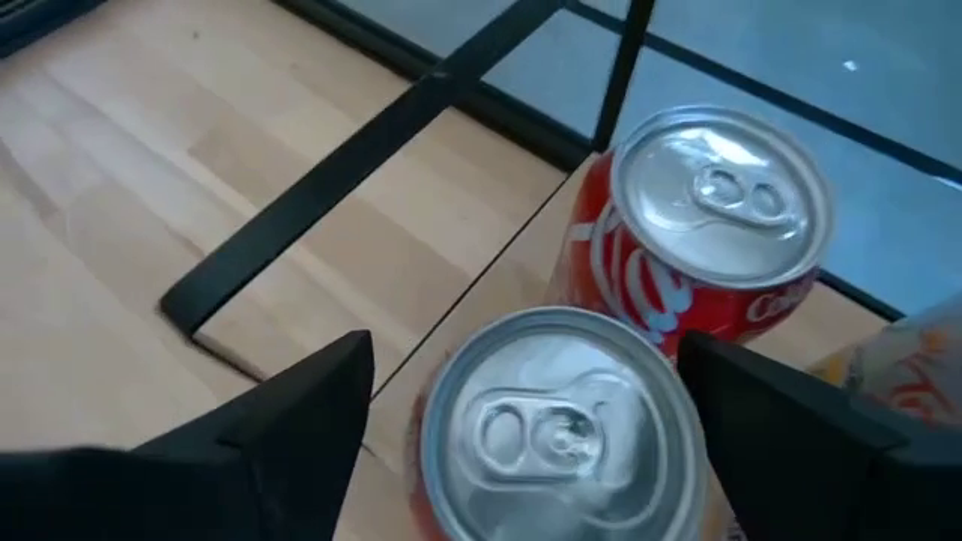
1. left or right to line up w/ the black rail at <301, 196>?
Left.
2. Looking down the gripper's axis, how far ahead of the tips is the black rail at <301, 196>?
~10 mm.
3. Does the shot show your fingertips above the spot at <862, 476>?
Yes.
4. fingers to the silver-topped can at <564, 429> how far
~19 mm.
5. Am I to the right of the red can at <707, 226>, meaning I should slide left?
No.
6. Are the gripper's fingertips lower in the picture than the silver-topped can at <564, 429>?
No.
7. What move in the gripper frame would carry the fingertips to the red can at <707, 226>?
Right: 44 mm; up: 25 mm; forward: 19 mm.
